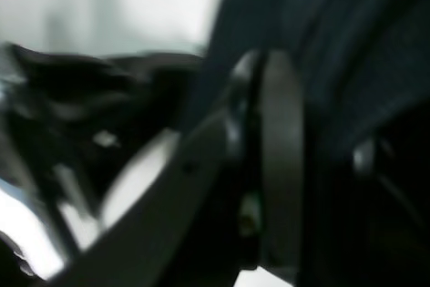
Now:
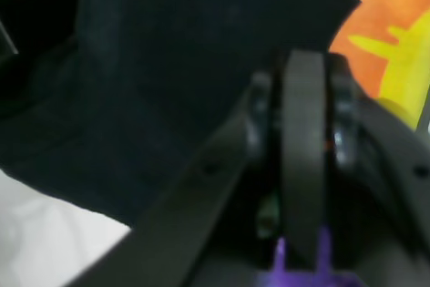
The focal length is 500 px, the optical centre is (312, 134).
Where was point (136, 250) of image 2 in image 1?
on the gripper
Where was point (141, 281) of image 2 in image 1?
on the gripper
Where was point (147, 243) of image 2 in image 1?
on the gripper
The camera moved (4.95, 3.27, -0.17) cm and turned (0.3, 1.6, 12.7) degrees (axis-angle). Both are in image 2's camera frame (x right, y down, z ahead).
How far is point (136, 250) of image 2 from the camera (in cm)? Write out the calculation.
Same point in image 1: it moves with the camera, so can't triangulate
Depth by eye ≈ 6.7 cm
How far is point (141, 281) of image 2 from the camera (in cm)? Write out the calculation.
Same point in image 1: it moves with the camera, so can't triangulate
Depth by eye ≈ 6.2 cm
